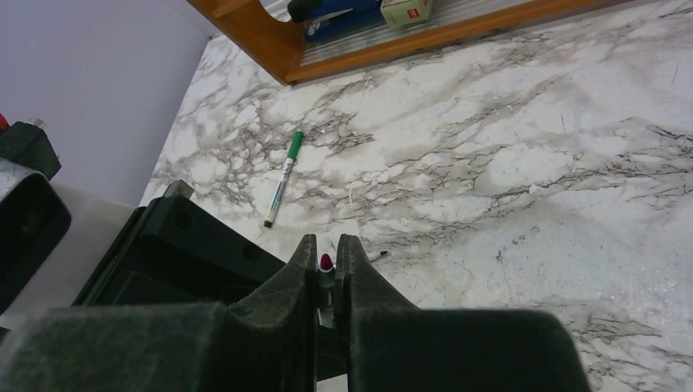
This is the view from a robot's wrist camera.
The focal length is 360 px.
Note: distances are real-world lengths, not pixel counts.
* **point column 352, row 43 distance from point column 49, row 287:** 0.469 meters.
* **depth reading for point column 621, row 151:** 0.277 meters.
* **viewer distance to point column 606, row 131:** 0.288 meters.
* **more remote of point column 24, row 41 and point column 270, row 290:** Point column 24, row 41.
